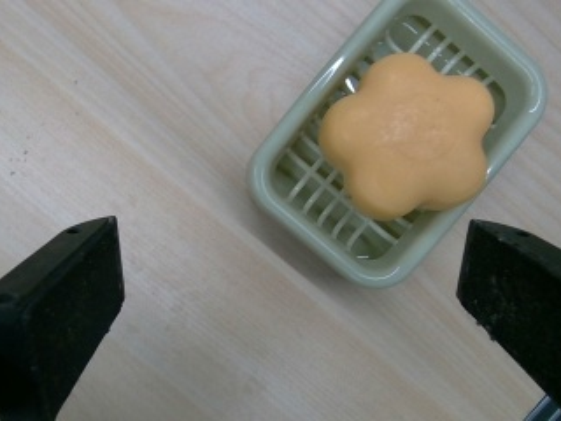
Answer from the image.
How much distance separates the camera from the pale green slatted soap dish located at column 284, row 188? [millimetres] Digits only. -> 178
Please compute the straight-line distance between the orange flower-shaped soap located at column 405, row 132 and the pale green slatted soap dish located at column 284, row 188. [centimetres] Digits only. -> 6
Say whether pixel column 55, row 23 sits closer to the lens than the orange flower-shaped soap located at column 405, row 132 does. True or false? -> False
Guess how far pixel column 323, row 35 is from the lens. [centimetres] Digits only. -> 19
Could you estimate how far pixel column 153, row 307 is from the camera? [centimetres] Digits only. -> 19
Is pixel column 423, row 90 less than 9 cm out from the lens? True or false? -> False
